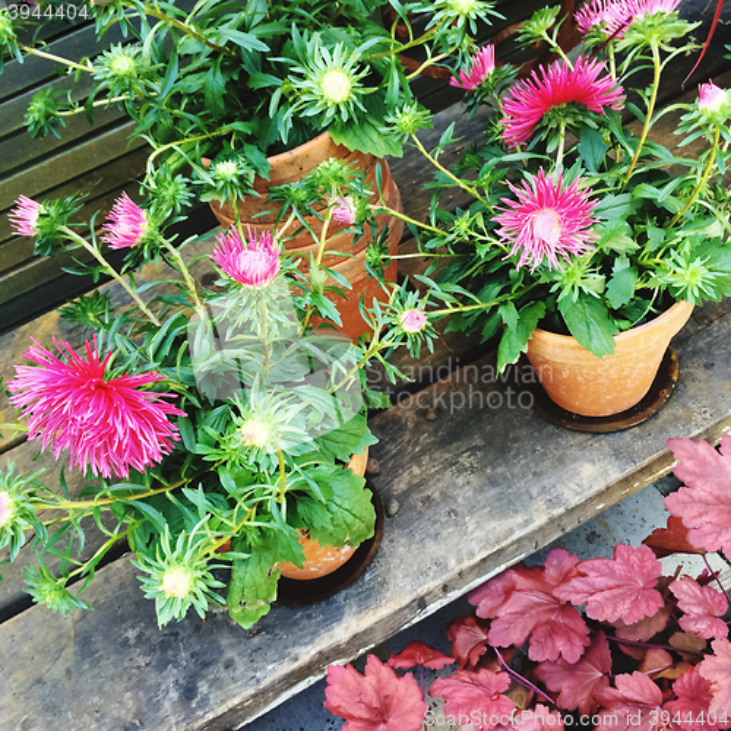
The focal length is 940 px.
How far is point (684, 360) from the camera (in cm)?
92.6
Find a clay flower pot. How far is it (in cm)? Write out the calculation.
Position in the image: (338, 241)
Edge pixels: (274, 155), (385, 300)
Size in pixels = sqrt((385 - 274)**2 + (300 - 155)**2) = 183 px
Physical size ~ 16.0 cm
Depth = focal length * physical size / size in pixels = 940 * 16.0 / 183 = 82.2 cm
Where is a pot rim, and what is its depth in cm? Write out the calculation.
Position in the image: (622, 334)
Edge pixels: (531, 338), (692, 309)
Size in pixels = sqrt((692 - 531)**2 + (338 - 309)**2) = 164 px
Physical size ~ 13.7 cm
Depth = focal length * physical size / size in pixels = 940 * 13.7 / 164 = 78.5 cm
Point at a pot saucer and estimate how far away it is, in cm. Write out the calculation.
Position in the image: (620, 418)
Edge pixels: (547, 420), (674, 386)
Size in pixels = sqrt((674 - 547)**2 + (420 - 386)**2) = 131 px
Physical size ~ 12.7 cm
Depth = focal length * physical size / size in pixels = 940 * 12.7 / 131 = 91.1 cm
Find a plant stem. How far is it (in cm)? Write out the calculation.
Position in the image: (648, 114)
Edge pixels: (622, 189), (657, 44)
Size in pixels = sqrt((657 - 622)**2 + (189 - 44)**2) = 149 px
Physical size ~ 11.3 cm
Depth = focal length * physical size / size in pixels = 940 * 11.3 / 149 = 71.3 cm
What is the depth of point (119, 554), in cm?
90.5
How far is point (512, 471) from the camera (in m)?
0.90
